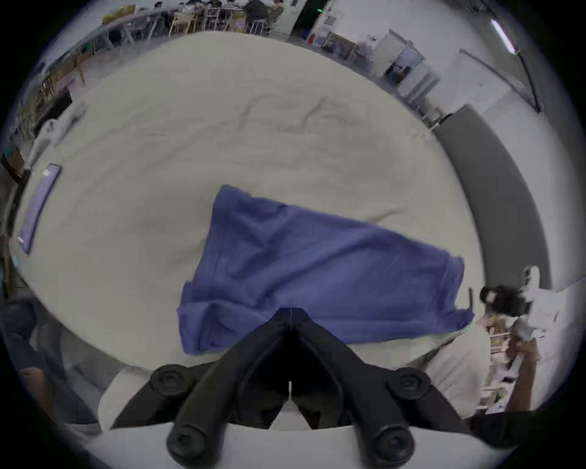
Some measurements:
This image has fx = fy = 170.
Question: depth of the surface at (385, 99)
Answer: Roughly 0.681 m from the viewpoint.

